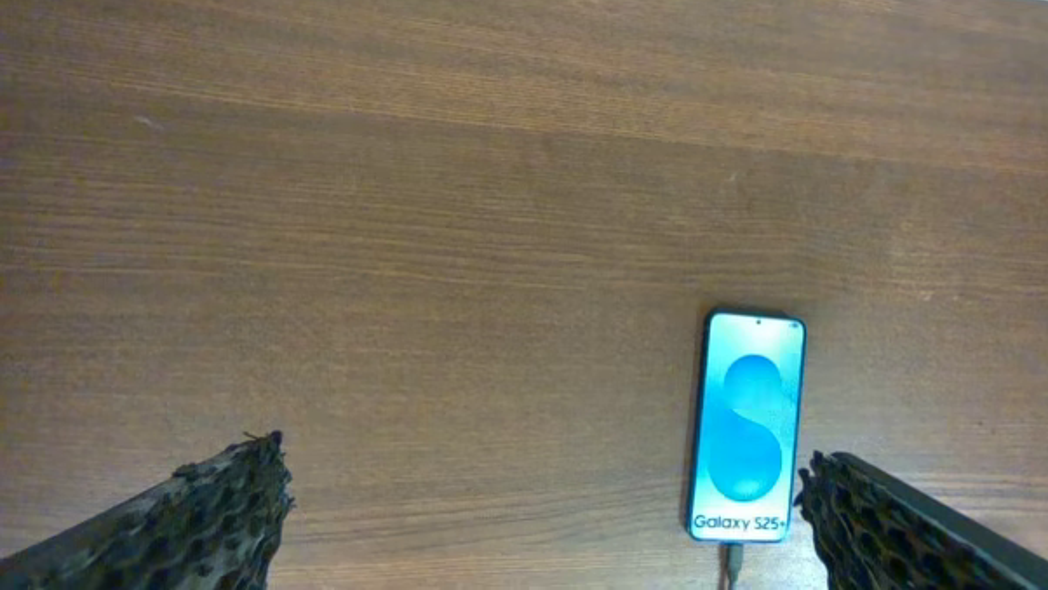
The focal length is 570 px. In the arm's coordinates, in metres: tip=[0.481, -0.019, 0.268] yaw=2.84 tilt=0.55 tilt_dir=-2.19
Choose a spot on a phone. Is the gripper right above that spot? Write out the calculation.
Phone: at (752, 361)
Where the gripper would land: (473, 356)
Gap right in the picture ≈ 0.194 m
Gap up in the picture ≈ -0.003 m
Picture right, in the arm's axes = (cos(yaw), sin(yaw)) = (cos(2.84), sin(2.84)) = (-0.955, 0.297)
Picture up, in the arm's axes = (-sin(yaw), cos(yaw)) = (-0.297, -0.955)
Move = gap right * picture right + gap up * picture up = 0.194 * (-0.955, 0.297) + (-0.003) * (-0.297, -0.955) = (-0.184, 0.060) m
Target = tip + move = (0.481, -0.019) + (-0.184, 0.060) = (0.297, 0.041) m
Distance to move = sqrt((-0.184)^2 + 0.060^2) = 0.194 m
Lined up (within 0.02 m)? 0.194 >= 0.02, so no
